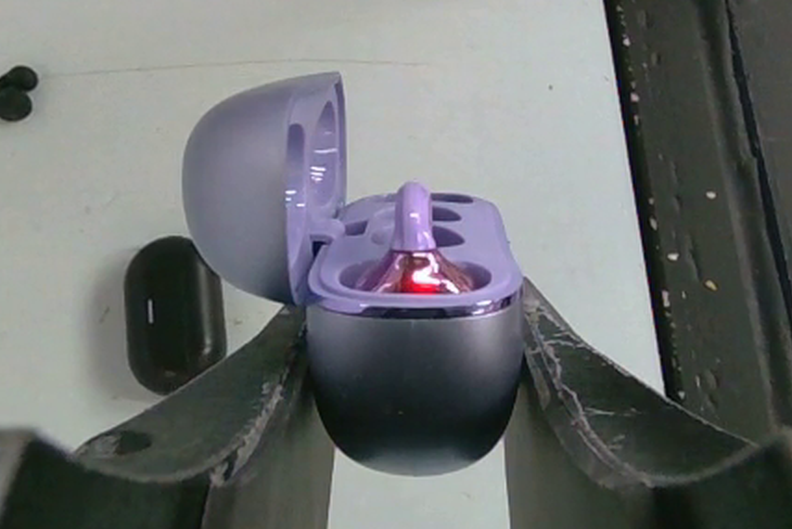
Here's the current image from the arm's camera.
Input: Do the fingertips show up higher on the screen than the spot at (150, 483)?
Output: yes
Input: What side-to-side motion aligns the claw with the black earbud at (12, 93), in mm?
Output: 191 to the left
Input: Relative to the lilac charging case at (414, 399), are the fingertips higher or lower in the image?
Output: higher
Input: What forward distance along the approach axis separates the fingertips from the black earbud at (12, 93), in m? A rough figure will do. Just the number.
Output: 0.19
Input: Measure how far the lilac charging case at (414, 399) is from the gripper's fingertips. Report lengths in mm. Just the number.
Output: 57
